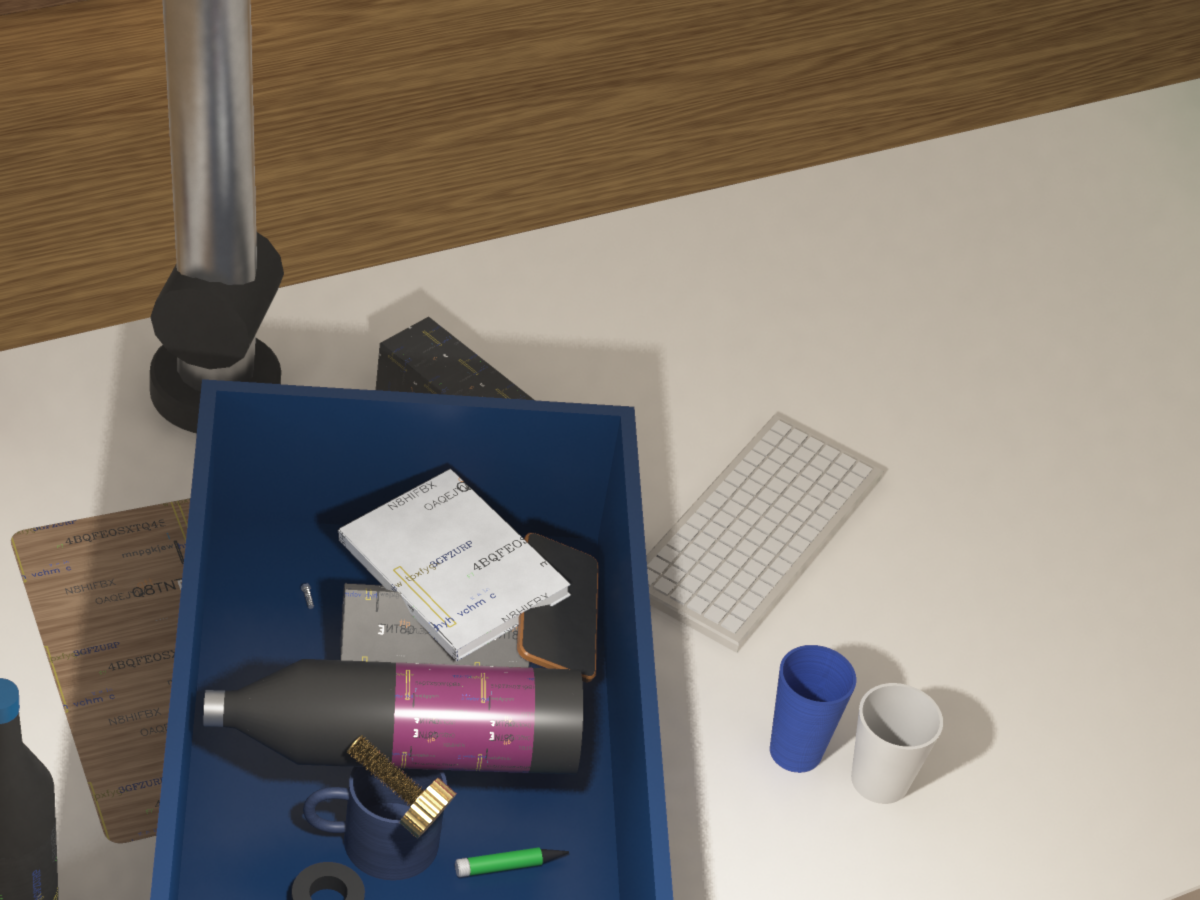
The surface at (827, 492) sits 2.52 metres from the camera.
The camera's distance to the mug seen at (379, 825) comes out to 2.08 metres.
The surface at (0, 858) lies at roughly 1.92 metres from the camera.
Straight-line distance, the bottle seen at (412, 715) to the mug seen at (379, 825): 0.10 metres.
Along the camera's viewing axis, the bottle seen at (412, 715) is 2.06 metres out.
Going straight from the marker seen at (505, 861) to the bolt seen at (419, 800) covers 0.16 metres.
